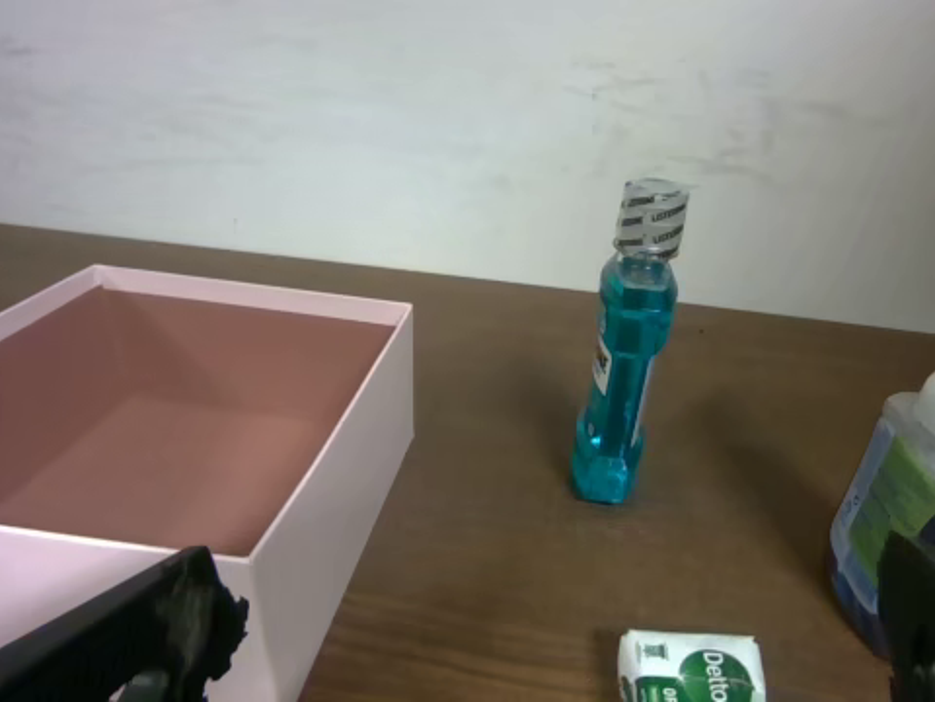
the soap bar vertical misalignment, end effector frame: 0.14m down.
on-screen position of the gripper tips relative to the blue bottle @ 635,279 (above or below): Below.
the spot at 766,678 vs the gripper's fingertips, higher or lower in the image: Lower.
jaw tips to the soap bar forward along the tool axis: 0.10m.
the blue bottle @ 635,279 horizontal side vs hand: Right.
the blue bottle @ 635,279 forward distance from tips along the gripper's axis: 0.21m.
